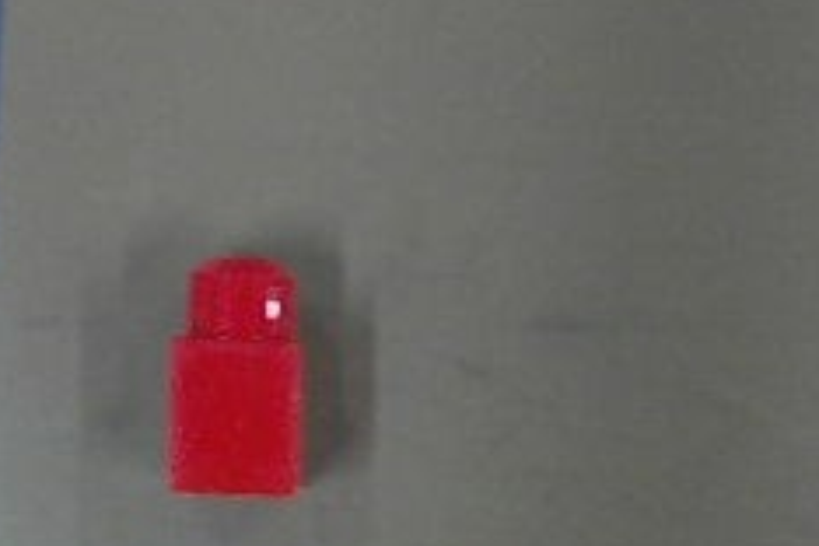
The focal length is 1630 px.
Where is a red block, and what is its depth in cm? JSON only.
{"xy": [239, 362], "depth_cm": 39.8}
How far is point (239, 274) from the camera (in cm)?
40.7
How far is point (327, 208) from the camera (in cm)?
41.1
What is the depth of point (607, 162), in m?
0.41
